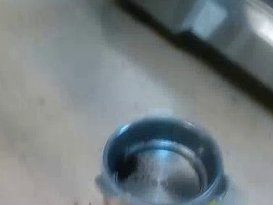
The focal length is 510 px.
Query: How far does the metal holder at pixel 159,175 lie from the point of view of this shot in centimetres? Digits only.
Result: 26.9
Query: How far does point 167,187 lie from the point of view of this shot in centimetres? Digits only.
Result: 26.5
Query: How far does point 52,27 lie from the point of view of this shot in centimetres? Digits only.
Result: 35.9
